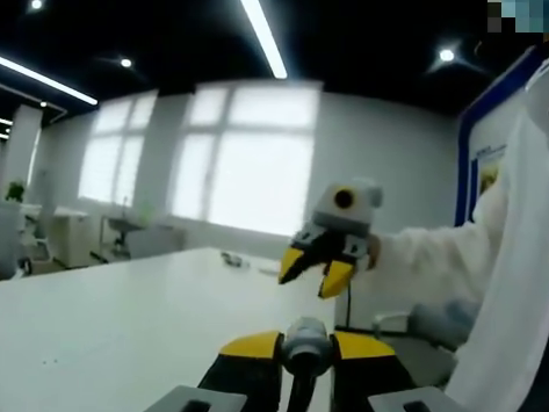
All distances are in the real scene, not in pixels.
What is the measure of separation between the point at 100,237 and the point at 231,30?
302.6 centimetres

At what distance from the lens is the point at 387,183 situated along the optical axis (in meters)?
2.320

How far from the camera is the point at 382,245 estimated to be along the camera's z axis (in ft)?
1.126

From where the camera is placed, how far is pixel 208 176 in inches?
110.30

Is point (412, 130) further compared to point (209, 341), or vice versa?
point (412, 130)

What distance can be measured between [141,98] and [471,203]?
14.806ft

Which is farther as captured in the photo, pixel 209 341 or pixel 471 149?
pixel 471 149

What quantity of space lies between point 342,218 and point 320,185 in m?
2.239

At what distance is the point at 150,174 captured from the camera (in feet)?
9.900

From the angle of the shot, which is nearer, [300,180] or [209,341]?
[209,341]

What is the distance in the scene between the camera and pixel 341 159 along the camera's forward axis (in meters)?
2.452

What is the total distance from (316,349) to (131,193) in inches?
143.58

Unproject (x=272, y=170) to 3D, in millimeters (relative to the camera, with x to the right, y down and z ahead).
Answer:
(-28, -386, 2628)

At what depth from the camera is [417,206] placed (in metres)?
2.223

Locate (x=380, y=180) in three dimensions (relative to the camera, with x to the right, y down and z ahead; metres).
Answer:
(1.069, -0.274, 2.342)

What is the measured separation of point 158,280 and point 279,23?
2370 millimetres

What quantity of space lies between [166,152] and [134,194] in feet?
2.522

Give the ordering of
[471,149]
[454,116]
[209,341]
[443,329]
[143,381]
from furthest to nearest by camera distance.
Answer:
[454,116] → [471,149] → [443,329] → [209,341] → [143,381]

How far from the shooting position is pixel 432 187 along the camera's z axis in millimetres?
2188

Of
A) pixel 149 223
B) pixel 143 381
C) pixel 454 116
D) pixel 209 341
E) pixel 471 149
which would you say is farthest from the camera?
pixel 149 223

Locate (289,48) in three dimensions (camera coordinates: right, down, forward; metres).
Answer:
(0.111, -1.745, 2.315)

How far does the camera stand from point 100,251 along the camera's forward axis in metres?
2.850

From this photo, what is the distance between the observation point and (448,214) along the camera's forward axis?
2.120 meters
